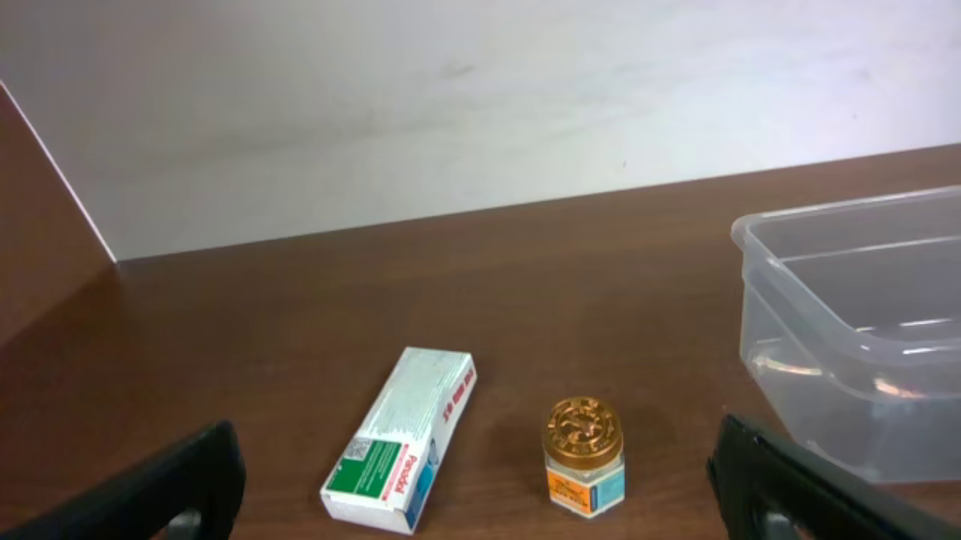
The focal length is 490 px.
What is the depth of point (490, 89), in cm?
55.8
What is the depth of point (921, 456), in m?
0.231
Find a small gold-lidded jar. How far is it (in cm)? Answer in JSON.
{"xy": [584, 449], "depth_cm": 23.1}
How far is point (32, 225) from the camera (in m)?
0.573
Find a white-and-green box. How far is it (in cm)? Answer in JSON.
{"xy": [401, 459], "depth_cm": 26.4}
